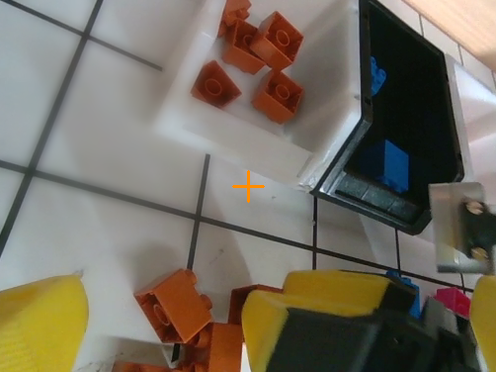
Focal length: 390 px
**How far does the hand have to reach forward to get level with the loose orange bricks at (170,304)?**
around 7.2 centimetres

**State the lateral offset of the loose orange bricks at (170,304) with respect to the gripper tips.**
5.3 centimetres to the left

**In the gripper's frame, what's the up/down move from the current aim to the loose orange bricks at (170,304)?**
8.3 centimetres down

